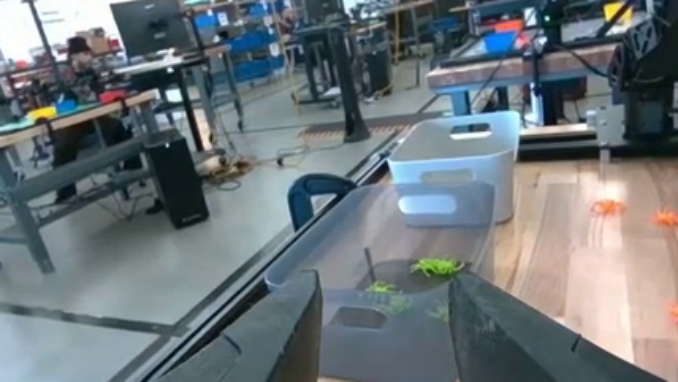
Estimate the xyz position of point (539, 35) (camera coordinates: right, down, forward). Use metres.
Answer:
(0.692, -0.535, 1.777)

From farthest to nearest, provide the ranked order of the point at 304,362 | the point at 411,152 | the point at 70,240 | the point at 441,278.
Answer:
the point at 70,240 > the point at 411,152 > the point at 441,278 > the point at 304,362

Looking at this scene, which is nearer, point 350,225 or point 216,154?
point 350,225

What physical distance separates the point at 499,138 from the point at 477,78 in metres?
1.104

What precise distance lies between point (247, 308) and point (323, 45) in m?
5.002

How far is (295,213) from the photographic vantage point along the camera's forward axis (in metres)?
0.732

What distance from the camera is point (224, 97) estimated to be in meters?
5.411

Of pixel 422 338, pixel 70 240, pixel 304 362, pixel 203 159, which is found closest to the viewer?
pixel 304 362

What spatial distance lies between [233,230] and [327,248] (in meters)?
2.806

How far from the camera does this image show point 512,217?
568 mm

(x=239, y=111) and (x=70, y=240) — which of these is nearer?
(x=70, y=240)

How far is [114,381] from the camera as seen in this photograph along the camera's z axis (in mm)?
1927

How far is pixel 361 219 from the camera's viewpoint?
53.7 centimetres

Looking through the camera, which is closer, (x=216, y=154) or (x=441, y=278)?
(x=441, y=278)

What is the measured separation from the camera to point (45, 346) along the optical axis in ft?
7.475

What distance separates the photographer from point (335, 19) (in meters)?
5.034

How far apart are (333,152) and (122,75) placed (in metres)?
1.704

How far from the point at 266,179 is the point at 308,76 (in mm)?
1762

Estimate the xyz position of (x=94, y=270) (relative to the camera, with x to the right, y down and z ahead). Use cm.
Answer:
(-144.9, 47.0, 302.5)

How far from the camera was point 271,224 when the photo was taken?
3168 mm

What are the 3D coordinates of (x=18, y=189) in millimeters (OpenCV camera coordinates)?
(-1860, -8, 2973)

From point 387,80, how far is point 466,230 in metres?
5.075

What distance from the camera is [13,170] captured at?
9.812ft
